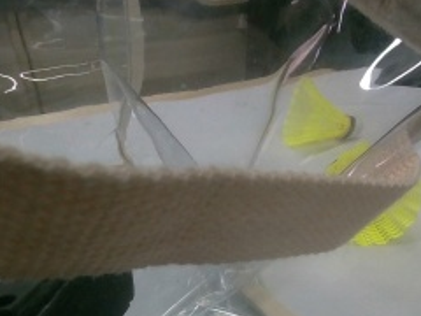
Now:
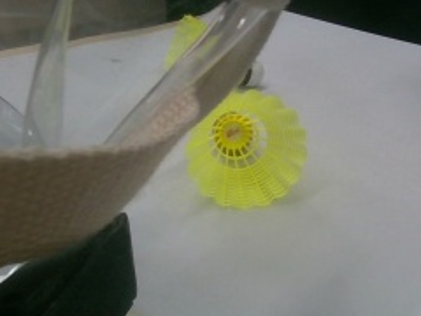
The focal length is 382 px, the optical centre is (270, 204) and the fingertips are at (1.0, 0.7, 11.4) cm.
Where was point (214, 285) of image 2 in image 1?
[352, 306]
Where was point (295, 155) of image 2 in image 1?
[412, 202]
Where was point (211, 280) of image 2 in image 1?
[348, 301]
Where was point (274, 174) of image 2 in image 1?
[389, 217]
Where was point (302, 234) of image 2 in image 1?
[419, 271]
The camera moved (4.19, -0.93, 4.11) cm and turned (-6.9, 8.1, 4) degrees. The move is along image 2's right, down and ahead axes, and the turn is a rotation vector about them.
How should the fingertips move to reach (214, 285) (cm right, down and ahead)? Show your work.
Same point in image 1: (352, 306)
Lens distortion: small
Corrected for the turn = (352, 306) rotated by (6.9, -8.1, -4) degrees = (301, 253)
Parallax in x = 301 − 214 = 87 px
Pixels from centre = 301 − 270 = 31 px
Depth = (focal length × move right − pixels from centre × move ahead) / parallax = (382 × 4.19 − 31 × 4.11) / 87 = (1600.58 − 127.41) / 87 = 1473.17 / 87 = 16.9 cm
Right of the camera = (x − centre x) × depth / focal length = (214 − 270) × 16.9 / 382 = -2.5 cm
Down from the camera = (y − centre y) × depth / focal length = (285 − 204) × 16.9 / 382 = 3.6 cm
Offset = (right, down, depth) − fingertips = (-2.5, 3.6, 16.9) − (1.0, 0.7, 11.4) = (-3.5, 2.9, 5.5) cm
Between the fingers? no
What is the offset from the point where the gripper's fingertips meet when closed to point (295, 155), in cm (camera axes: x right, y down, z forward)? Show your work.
Same point in image 1: (412, 202)
Lens distortion: small
Corrected for the turn = (412, 202) rotated by (6.9, -8.1, -4) degrees = (352, 149)
Parallax in x = 352 − 295 = 57 px
Pixels from centre = 352 − 270 = 82 px
Depth = (focal length × move right − pixels from centre × move ahead) / parallax = (382 × 4.19 − 82 × 4.11) / 57 = (1600.58 − 337.02) / 57 = 1263.56 / 57 = 22.2 cm
Right of the camera = (x − centre x) × depth / focal length = (295 − 270) × 22.2 / 382 = 1.5 cm
Down from the camera = (y − centre y) × depth / focal length = (155 − 204) × 22.2 / 382 = -2.8 cm
Offset = (right, down, depth) − fingertips = (1.5, -2.8, 22.2) − (1.0, 0.7, 11.4) = (0.5, -3.5, 10.8) cm
Between the fingers? no
